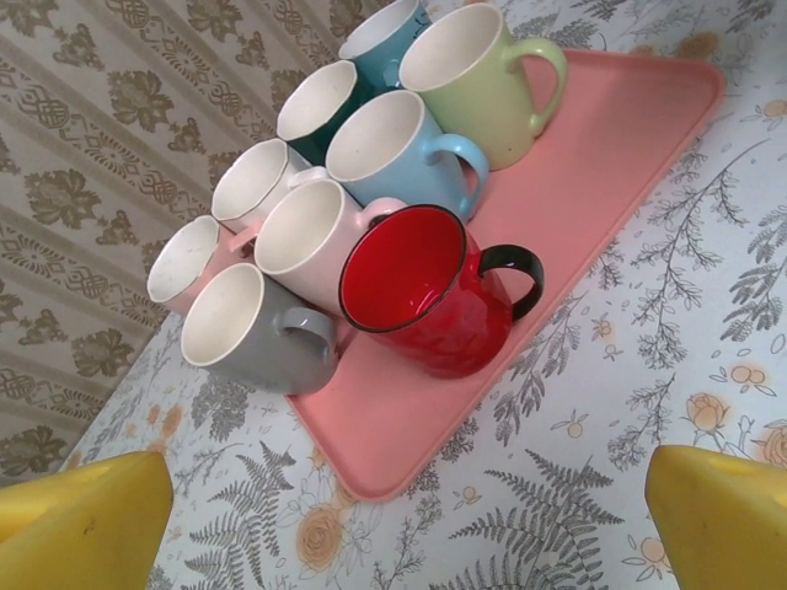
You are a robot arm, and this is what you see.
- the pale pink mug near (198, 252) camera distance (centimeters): 40
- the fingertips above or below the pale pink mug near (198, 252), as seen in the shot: below
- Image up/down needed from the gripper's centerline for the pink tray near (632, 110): up
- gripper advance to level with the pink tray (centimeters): 31
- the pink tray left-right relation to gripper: right
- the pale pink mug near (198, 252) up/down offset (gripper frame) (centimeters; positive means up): -7
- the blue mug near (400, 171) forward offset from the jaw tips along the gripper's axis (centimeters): 25
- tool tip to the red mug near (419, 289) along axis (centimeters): 24
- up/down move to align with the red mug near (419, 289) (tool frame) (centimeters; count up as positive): -7
